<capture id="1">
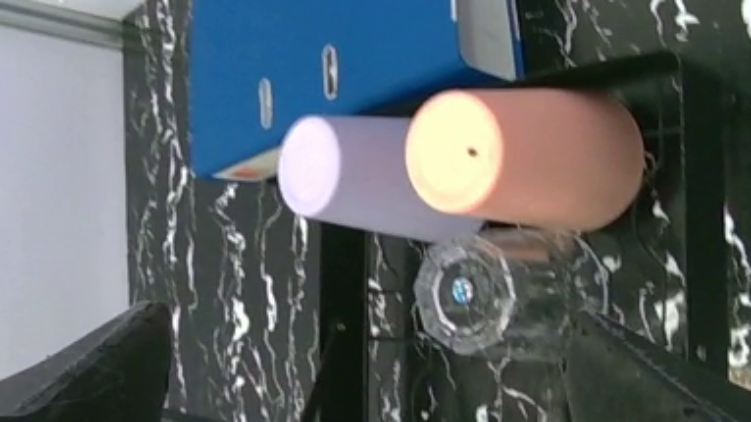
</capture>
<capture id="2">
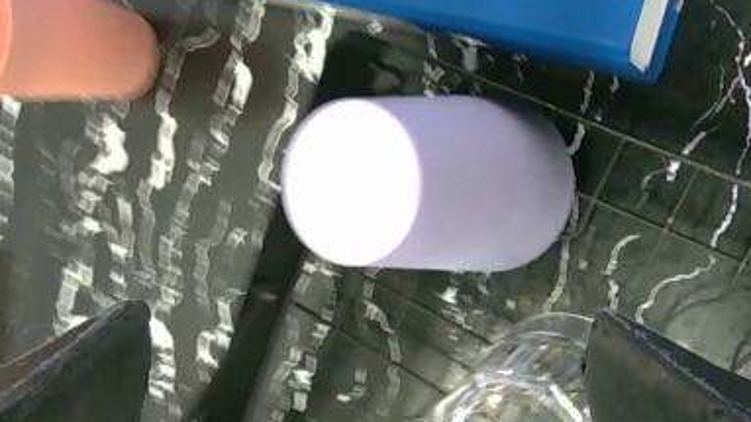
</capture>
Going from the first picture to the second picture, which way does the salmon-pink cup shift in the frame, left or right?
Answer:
Left
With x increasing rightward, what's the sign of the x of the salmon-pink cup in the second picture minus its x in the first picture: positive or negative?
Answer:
Negative
